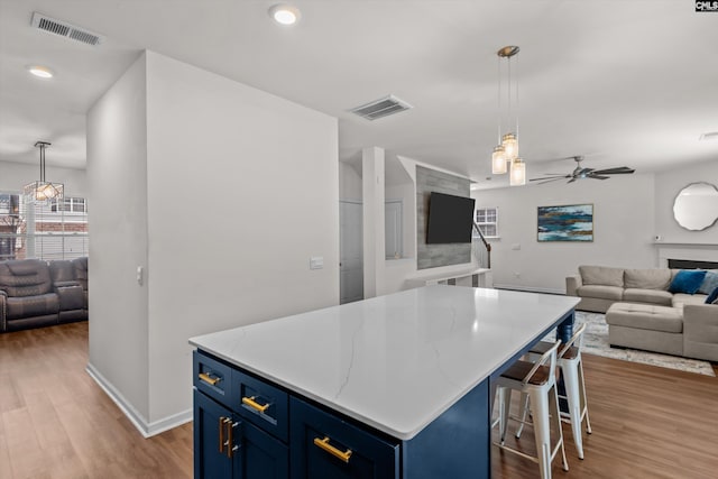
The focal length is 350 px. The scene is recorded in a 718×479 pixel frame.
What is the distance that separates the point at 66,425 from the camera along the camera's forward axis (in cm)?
252

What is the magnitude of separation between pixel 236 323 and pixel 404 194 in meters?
3.84

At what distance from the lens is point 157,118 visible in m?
2.45

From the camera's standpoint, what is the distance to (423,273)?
593 centimetres

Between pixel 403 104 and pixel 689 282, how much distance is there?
546 cm

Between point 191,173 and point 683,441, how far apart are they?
379cm

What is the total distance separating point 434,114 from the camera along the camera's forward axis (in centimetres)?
372

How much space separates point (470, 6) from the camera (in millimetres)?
1970

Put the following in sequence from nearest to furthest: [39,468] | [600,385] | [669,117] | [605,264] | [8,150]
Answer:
1. [39,468]
2. [600,385]
3. [669,117]
4. [8,150]
5. [605,264]

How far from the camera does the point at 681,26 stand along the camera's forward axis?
2.17m

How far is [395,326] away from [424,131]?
3.09 m

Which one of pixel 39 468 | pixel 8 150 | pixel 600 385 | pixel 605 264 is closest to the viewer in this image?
pixel 39 468

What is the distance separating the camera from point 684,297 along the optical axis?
5.18 meters

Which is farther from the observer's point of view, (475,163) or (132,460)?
(475,163)

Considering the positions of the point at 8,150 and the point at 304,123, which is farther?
the point at 8,150

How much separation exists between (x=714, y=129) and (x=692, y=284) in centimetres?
244

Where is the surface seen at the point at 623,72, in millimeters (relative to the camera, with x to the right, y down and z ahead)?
(2065, -1307, 2773)

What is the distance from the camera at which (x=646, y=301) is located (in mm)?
5547

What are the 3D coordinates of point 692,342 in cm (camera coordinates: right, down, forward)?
(352, 109, 374)

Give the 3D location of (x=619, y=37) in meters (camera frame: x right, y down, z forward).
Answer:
(1.68, -1.30, 2.28)

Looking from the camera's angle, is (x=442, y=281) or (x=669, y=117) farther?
(x=442, y=281)

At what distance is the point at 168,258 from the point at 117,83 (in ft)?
5.13

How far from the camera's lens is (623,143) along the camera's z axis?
4.90 meters
